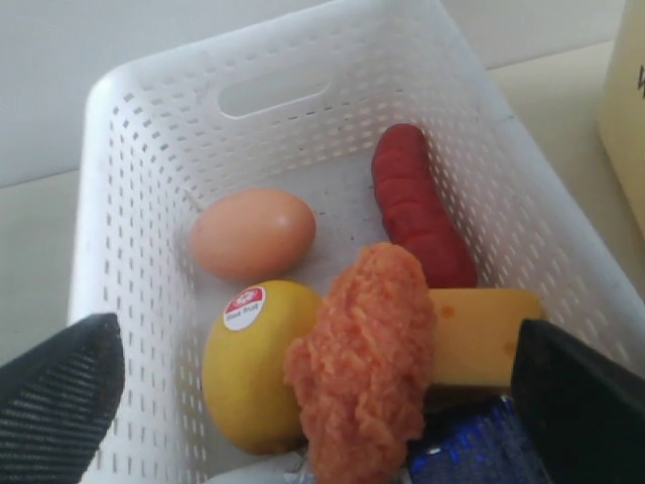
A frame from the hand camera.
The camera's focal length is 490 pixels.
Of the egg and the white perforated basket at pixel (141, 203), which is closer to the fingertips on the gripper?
the egg

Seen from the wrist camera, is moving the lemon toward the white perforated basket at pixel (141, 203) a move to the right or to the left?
left

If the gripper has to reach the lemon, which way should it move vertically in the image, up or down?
down

